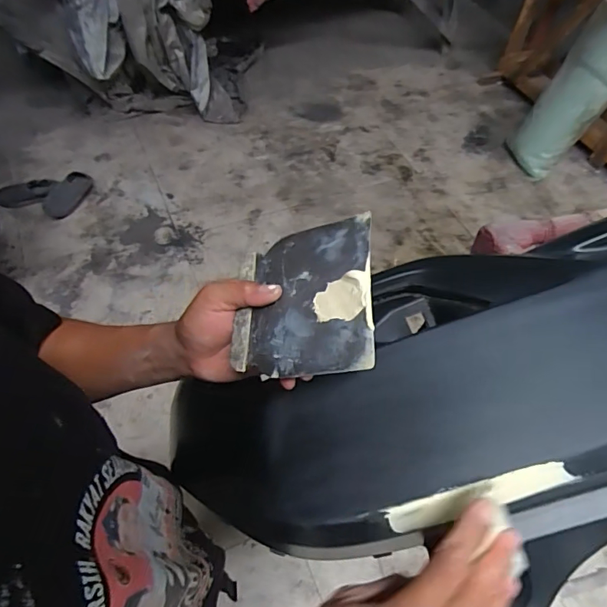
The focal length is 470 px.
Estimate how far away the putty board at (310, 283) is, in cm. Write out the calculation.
Edges: (310, 228), (310, 378)
True span ≈ 11.1 cm
Span in pixels = 378 - 228 = 150 px
Depth = focal length × true span / span in pixels = 470 × 11.1 / 150 = 34.8 cm
